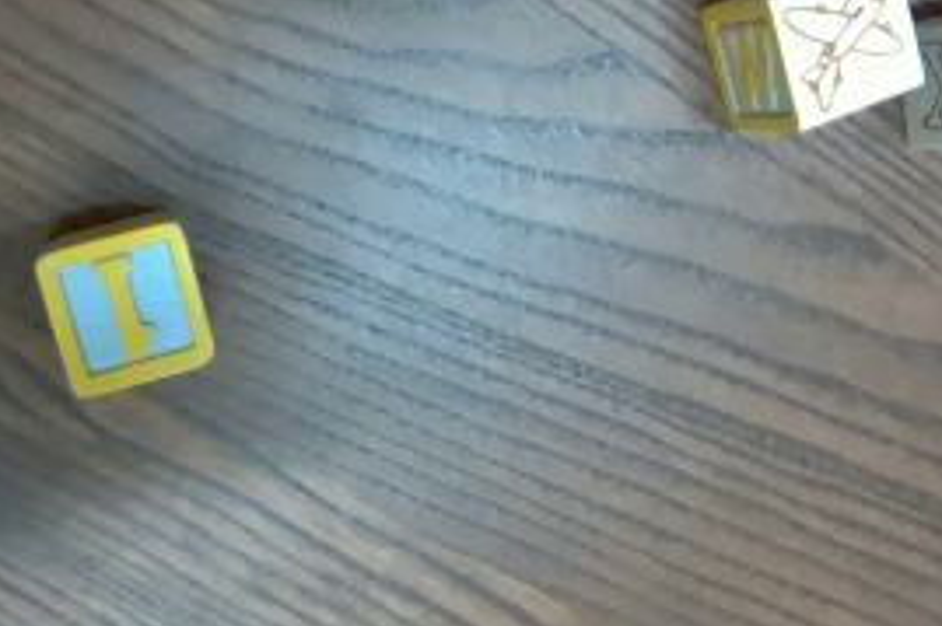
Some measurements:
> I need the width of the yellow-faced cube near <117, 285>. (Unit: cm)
Edge to edge, the yellow-faced cube near <117, 285> spans 2.9 centimetres.
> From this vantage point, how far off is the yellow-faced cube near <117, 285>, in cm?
The depth of the yellow-faced cube near <117, 285> is 22.4 centimetres.
